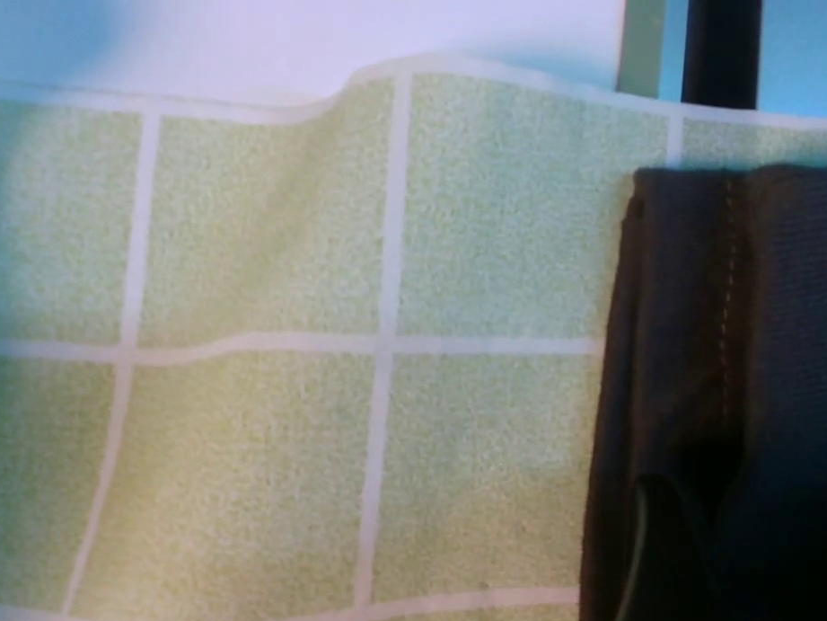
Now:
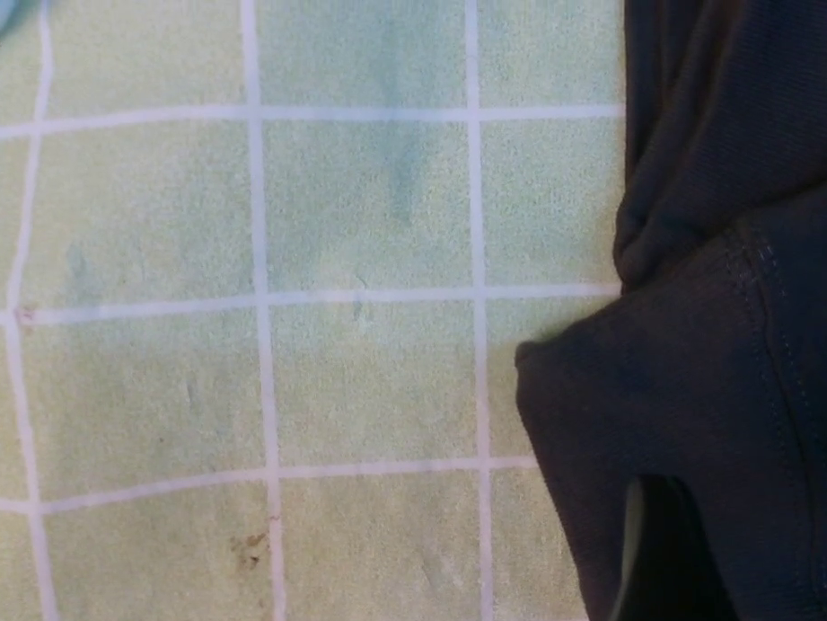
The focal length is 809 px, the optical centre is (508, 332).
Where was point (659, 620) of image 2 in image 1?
on the gripper
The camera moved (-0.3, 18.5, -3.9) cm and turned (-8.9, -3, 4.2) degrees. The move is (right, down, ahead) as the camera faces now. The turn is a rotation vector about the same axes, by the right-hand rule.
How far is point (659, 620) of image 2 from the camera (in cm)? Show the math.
Same point in image 1: it moves with the camera, so can't triangulate
Depth by eye ~ 8.5 cm
